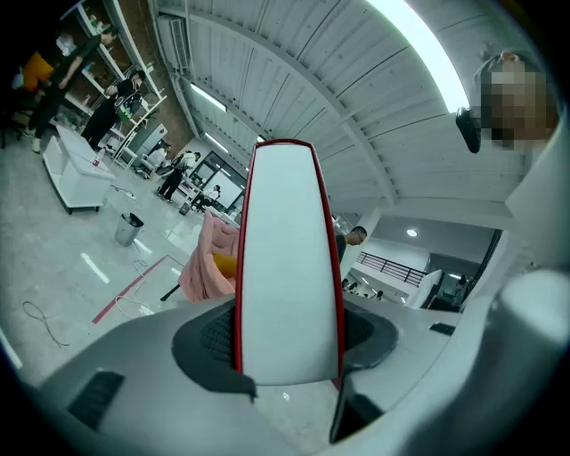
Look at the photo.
What's the difference between how far the spot at pixel 403,194 is and how far the spot at pixel 223,274 is from the camera? I need it in cm. Spell it out.
Answer: Seventy-seven centimetres.
camera to the spot at pixel 345,273 longer than camera to the spot at pixel 218,111?
Answer: No.
Which is further into the scene, the spot at pixel 216,118 or the spot at pixel 358,183?
Answer: The spot at pixel 216,118.
How far back from the lens is the spot at pixel 376,199? I need it in cm. Spell it out.
Answer: Two hundred thirty-five centimetres.
What is the true 3D distance from the spot at pixel 223,274 to the spot at pixel 218,111? I need it in cm. Spell it out.
Answer: Four hundred forty-nine centimetres.
